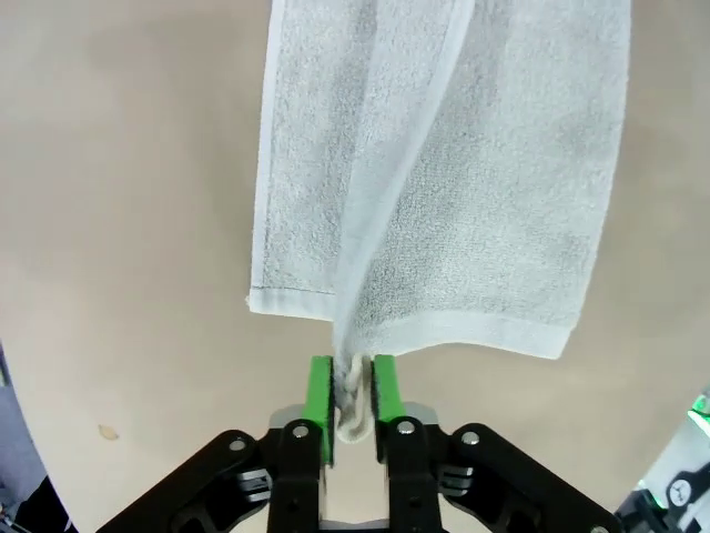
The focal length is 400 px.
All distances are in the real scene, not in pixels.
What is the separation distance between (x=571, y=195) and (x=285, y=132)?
152 mm

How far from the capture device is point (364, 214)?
191 mm

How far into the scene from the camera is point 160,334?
222mm

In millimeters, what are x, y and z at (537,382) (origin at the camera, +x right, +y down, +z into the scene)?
(120, 71, 240)

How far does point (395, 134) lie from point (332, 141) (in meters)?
0.03

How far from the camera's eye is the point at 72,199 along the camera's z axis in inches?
7.42

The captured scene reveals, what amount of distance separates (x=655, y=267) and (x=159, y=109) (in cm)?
30.3

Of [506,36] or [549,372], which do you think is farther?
[549,372]

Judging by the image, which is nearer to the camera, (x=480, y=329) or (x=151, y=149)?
(x=151, y=149)

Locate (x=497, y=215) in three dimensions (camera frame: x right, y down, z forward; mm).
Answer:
(74, -30, 197)

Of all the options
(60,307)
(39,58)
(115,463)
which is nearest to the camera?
(39,58)

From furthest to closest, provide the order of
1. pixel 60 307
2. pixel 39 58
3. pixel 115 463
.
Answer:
pixel 115 463 > pixel 60 307 > pixel 39 58

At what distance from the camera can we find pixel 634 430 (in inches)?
10.47

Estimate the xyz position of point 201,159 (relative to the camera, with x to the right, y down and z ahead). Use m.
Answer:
(-0.075, -0.057, 0.184)

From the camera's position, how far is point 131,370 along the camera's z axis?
0.23m

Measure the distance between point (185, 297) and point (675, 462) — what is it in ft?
1.98

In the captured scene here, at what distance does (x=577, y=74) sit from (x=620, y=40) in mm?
40

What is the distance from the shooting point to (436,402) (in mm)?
243

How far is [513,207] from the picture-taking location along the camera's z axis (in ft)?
0.64

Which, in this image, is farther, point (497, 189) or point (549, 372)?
point (549, 372)

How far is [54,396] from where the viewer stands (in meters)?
0.25

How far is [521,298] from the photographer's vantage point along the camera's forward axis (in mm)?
215

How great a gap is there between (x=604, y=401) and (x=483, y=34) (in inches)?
10.17
